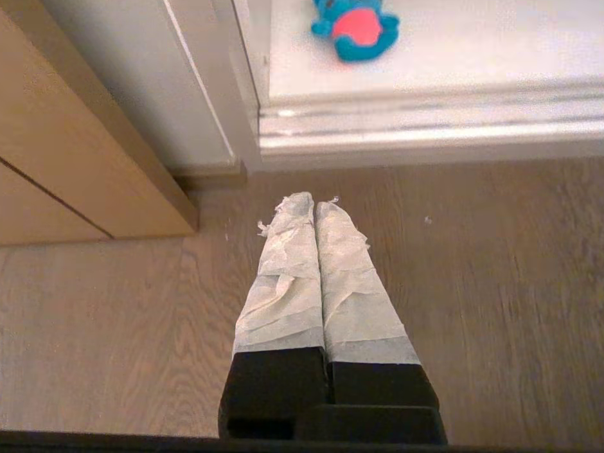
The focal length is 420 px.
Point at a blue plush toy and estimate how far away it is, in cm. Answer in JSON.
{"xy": [362, 29], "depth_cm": 68.3}
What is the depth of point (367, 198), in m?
0.726
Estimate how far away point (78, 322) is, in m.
0.711
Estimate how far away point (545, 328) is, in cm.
61.8
